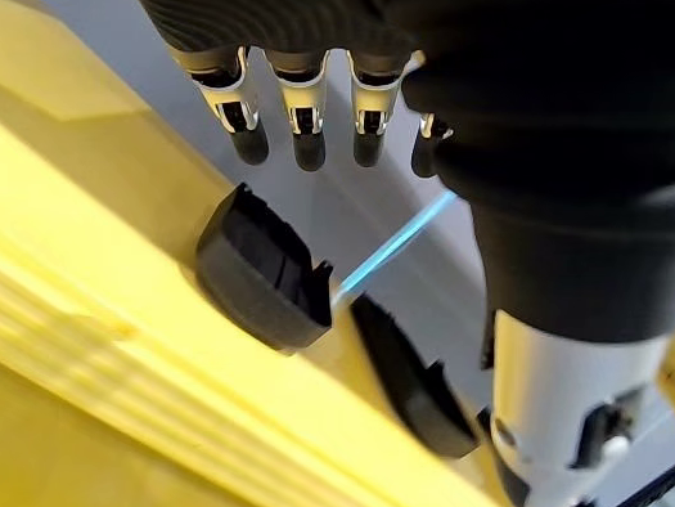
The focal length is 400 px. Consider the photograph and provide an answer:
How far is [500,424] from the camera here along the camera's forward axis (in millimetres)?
87

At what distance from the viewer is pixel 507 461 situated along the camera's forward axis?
87mm

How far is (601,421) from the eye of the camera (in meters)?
0.073

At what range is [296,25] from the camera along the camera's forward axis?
0.081 metres

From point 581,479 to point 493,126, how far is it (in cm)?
7.2

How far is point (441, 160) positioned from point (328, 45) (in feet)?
0.120

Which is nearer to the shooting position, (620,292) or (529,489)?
(620,292)

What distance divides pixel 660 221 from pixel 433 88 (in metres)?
0.035

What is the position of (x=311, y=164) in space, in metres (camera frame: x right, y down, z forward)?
(-0.014, -0.047, 0.213)

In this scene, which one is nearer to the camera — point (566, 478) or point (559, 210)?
point (559, 210)

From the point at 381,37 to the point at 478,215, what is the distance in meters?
0.038

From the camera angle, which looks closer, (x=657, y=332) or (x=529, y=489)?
(x=657, y=332)

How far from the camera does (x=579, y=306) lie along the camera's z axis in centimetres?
6.4

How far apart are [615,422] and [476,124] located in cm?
5.9

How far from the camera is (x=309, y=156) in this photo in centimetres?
20.9

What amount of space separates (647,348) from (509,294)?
0.071 feet

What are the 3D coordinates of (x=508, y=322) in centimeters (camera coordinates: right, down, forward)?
(3.1, 1.3, 7.4)

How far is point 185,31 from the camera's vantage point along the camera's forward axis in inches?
3.64

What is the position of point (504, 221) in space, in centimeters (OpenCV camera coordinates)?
(2.6, -0.5, 6.4)

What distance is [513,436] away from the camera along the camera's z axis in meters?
0.083

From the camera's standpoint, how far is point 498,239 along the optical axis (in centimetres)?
6.7
